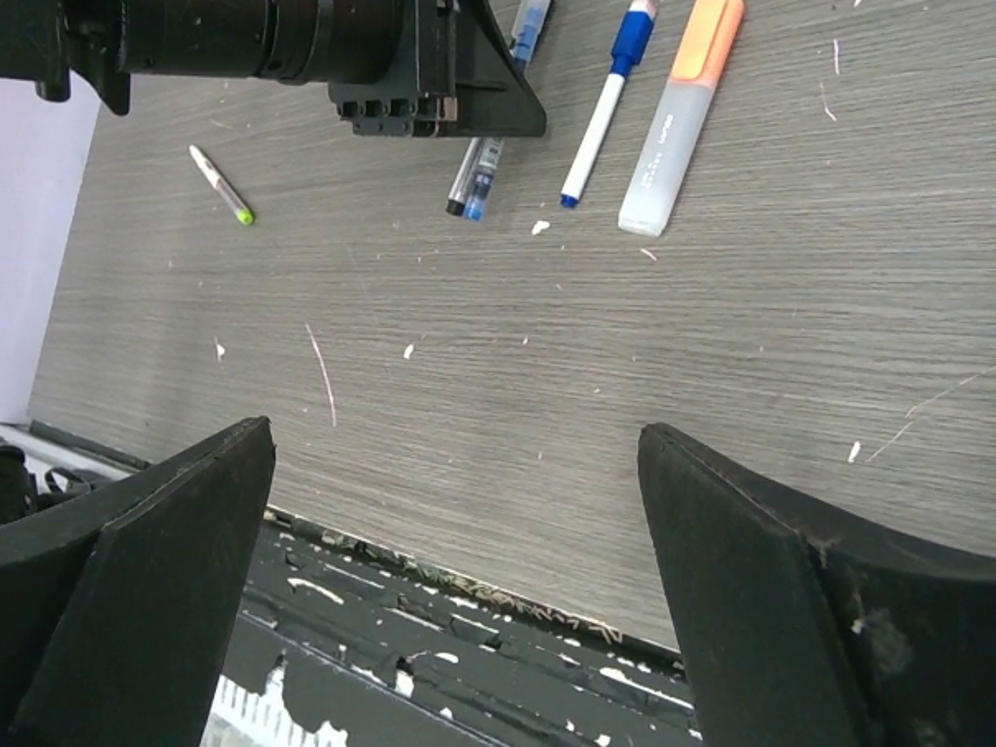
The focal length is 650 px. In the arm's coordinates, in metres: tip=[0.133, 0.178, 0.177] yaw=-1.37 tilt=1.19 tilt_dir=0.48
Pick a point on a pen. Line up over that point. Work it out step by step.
Pen: pixel (634, 33)
Going straight down, the gripper lands at: (679, 471)
Error right in the picture ≈ -0.002 m
Error up in the picture ≈ 0.218 m
Picture right, in the arm's axes = (cos(yaw), sin(yaw)) = (cos(-1.37), sin(-1.37)) = (0.199, -0.980)
Picture up, in the arm's axes = (-sin(yaw), cos(yaw)) = (0.980, 0.199)
Move = error right * picture right + error up * picture up = -0.002 * (0.199, -0.980) + 0.218 * (0.980, 0.199) = (0.213, 0.045) m
Goal = tip + move = (0.133, 0.178) + (0.213, 0.045) = (0.346, 0.223) m
Distance to move = sqrt(0.213^2 + 0.045^2) = 0.218 m
Lined up before the move (within 0.02 m)? 0.218 >= 0.02, so no
